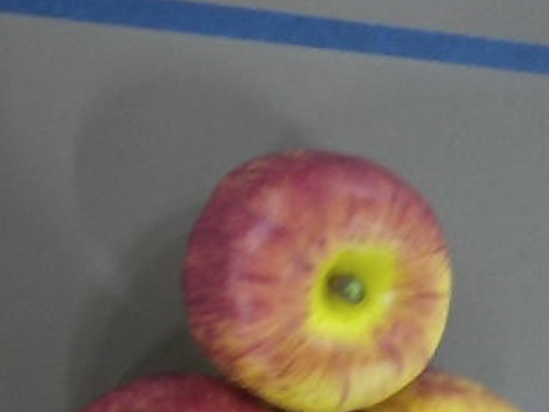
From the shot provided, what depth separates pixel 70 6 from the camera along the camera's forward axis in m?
0.24

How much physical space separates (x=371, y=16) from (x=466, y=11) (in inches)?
1.32

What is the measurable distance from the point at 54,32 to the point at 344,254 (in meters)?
0.11

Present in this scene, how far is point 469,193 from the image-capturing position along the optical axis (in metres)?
0.28

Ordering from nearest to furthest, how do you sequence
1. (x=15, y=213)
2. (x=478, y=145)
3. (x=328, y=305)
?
(x=328, y=305), (x=15, y=213), (x=478, y=145)

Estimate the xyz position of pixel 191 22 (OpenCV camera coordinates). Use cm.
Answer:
(-2.5, -5.5, 25.0)

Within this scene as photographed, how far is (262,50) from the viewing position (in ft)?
0.84

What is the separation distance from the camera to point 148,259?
0.25m

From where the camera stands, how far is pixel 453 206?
0.28 meters

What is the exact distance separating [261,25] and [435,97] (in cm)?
6.3

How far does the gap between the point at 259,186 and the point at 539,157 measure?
0.12 metres

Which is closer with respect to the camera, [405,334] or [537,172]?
[405,334]

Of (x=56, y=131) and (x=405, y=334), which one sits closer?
(x=405, y=334)

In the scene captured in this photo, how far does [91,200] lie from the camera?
0.24 m

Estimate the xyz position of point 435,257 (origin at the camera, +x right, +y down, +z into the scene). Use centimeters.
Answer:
(4.2, 1.3, 21.5)

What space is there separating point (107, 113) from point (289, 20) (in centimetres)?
6.3

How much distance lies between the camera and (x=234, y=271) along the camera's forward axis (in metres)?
0.20

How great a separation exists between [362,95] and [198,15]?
58 millimetres

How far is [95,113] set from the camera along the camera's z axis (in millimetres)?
243

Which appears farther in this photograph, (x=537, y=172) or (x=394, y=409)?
(x=537, y=172)

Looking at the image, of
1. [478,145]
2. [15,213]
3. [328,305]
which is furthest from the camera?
[478,145]

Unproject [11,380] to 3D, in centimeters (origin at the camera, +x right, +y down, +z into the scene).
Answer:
(-7.7, 5.1, 23.8)

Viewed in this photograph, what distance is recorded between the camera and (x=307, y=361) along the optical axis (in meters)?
0.20
